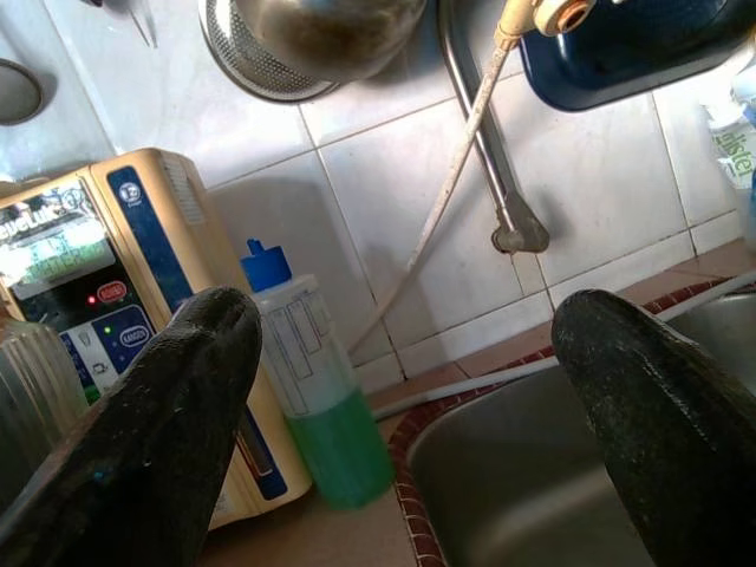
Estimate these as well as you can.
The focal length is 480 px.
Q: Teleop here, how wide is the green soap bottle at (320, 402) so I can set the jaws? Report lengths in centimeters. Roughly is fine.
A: 6 cm
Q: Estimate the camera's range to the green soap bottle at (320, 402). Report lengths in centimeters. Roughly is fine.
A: 34 cm
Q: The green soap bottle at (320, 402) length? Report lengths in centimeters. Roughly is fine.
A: 21 cm
